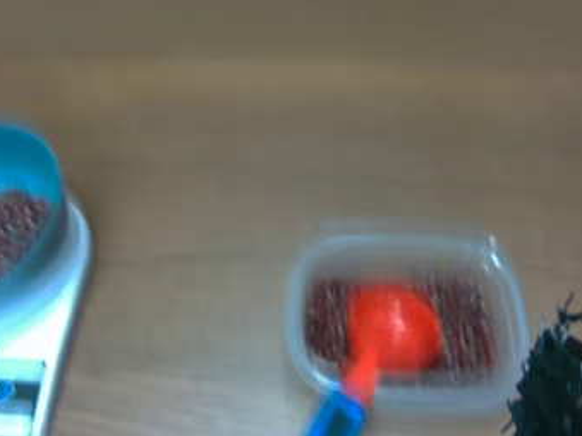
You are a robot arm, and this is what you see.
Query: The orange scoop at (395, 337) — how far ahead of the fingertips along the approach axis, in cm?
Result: 23.1
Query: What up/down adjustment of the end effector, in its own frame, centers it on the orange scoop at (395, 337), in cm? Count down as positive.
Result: 21.0
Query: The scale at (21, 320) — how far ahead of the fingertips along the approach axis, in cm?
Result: 27.4
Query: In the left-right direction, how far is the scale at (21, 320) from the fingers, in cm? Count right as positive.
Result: -19.2
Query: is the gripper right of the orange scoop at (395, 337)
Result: No.
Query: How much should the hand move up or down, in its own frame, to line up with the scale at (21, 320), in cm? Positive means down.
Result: 23.5
